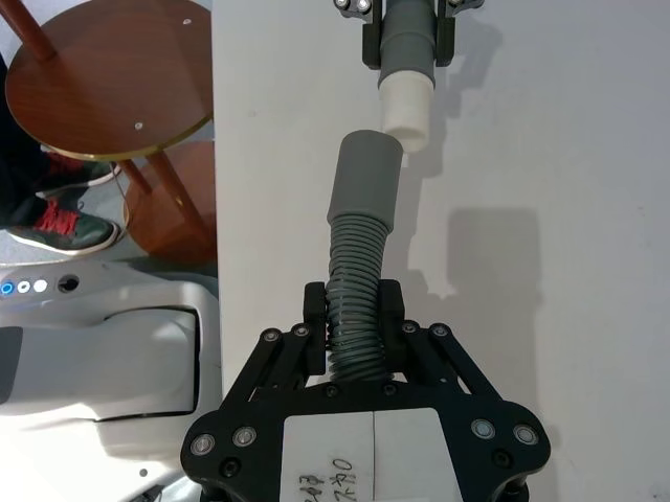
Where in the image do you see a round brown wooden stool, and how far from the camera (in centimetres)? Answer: (105, 77), 63.0 centimetres
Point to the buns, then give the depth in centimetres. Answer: not in view
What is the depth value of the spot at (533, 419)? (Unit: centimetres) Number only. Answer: 10.9
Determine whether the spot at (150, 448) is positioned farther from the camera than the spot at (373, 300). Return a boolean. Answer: true
